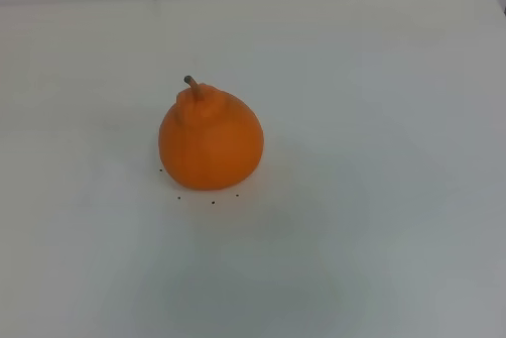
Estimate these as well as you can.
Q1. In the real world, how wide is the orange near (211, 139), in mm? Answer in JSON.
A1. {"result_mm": 83}

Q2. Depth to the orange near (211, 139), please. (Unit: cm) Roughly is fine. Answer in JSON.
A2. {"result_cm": 46}

